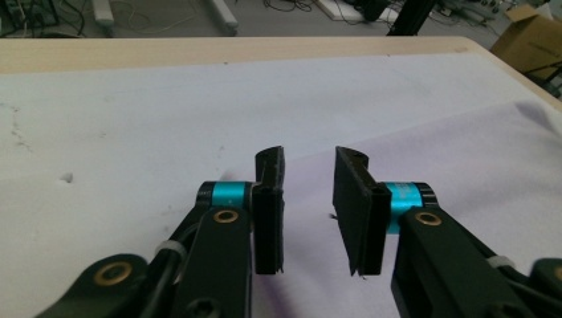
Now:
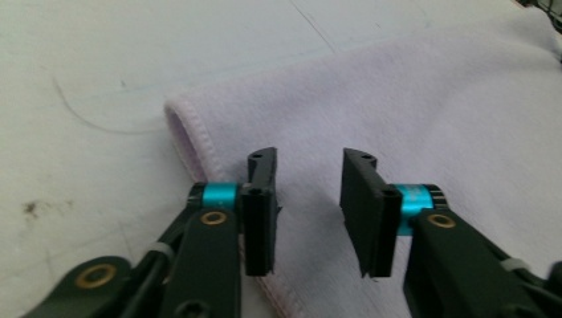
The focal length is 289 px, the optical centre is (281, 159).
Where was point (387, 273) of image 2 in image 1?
on the gripper
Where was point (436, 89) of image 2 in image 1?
out of view
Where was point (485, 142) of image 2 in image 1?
out of view
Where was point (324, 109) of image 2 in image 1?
out of view
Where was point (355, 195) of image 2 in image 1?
on the gripper
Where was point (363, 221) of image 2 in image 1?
on the gripper
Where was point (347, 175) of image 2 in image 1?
on the gripper
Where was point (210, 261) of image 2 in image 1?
on the gripper
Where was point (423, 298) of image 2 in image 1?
on the gripper
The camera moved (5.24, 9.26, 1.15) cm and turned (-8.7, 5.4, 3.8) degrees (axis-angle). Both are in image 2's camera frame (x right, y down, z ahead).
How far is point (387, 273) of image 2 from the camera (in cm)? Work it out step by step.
Match in image 1: it moves with the camera, so can't triangulate
Depth by eye ≈ 7.2 cm
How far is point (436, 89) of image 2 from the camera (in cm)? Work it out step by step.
Match in image 1: out of view, so can't triangulate
Depth by eye ≈ 17.4 cm
